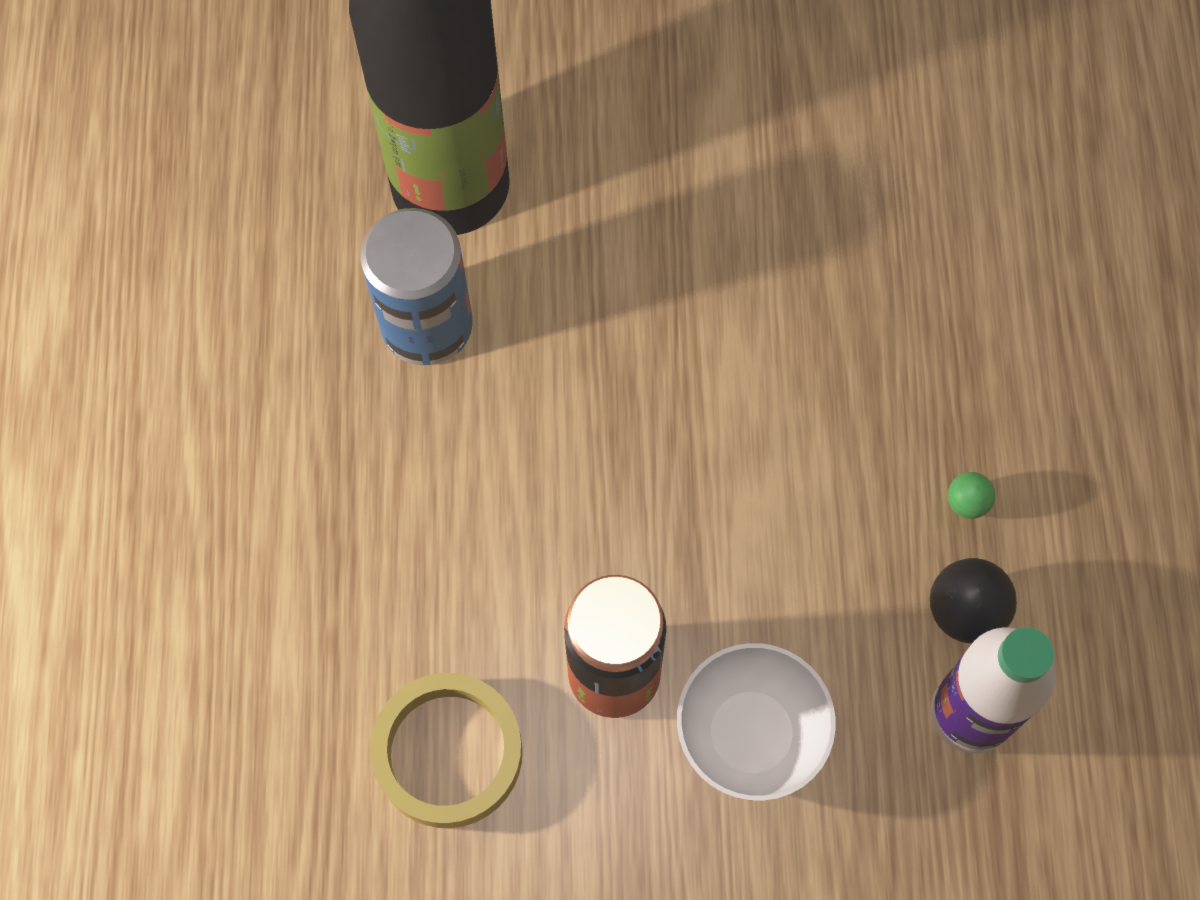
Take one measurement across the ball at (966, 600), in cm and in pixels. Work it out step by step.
Real size ≈ 5.5 cm
Edge pixels: (933, 615), (1011, 581)
Size in pixels = √((1011 - 933)² + (615 - 581)²) = 85 px
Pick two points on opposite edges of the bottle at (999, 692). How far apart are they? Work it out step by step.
Real size ≈ 5.3 cm
Edge pixels: (963, 656), (1027, 720)
Size in pixels = √((1027 - 963)² + (720 - 656)²) = 91 px
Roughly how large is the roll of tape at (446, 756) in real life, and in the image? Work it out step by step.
Real size ≈ 10.0 cm
Edge pixels: (446, 673), (446, 827)
Size in pixels = 827 - 673 = 154 px
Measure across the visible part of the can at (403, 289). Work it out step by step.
Real size ≈ 6.3 cm
Edge pixels: (371, 298), (464, 275)
Size in pixels = √((464 - 371)² + (298 - 275)²) = 96 px
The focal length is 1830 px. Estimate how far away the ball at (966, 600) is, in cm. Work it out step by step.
Distance = focal length · real size / size in pixels = 1830 · 5.5 / 85 = 118.4 cm
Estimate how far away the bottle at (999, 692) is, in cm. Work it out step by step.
Distance = focal length · real size / size in pixels = 1830 · 5.3 / 91 = 106.6 cm
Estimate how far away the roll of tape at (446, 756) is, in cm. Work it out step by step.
Distance = focal length · real size / size in pixels = 1830 · 10.0 / 154 = 118.8 cm
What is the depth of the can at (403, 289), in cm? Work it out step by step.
Distance = focal length · real size / size in pixels = 1830 · 6.3 / 96 = 120.1 cm
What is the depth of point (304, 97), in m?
1.373
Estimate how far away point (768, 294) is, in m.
1.317
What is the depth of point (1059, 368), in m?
1.297
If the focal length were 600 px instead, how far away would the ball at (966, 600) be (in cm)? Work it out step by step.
Distance = focal length · real size / size in pixels = 600 · 5.5 / 85 = 38.8 cm
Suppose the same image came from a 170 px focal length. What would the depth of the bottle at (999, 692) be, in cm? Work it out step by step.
Distance = focal length · real size / size in pixels = 170 · 5.3 / 91 = 9.9 cm
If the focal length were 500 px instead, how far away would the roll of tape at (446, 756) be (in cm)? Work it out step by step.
Distance = focal length · real size / size in pixels = 500 · 10.0 / 154 = 32.5 cm
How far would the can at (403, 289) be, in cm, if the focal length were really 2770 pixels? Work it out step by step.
Distance = focal length · real size / size in pixels = 2770 · 6.3 / 96 = 181.8 cm
